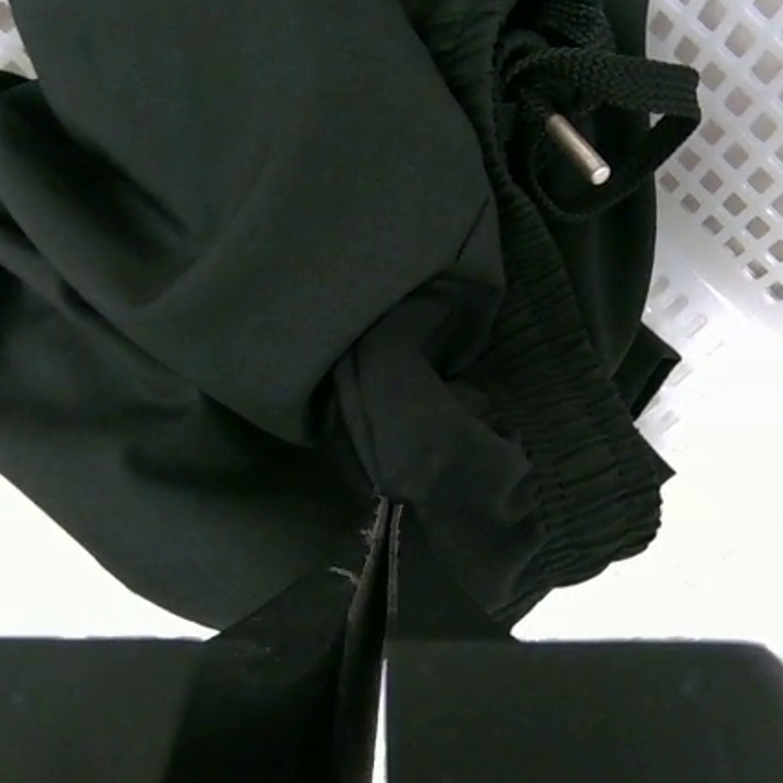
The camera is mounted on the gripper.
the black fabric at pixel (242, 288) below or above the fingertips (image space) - Above.
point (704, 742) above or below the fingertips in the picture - Below.
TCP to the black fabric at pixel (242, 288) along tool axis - 3.4 cm.
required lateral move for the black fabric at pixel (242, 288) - Left.
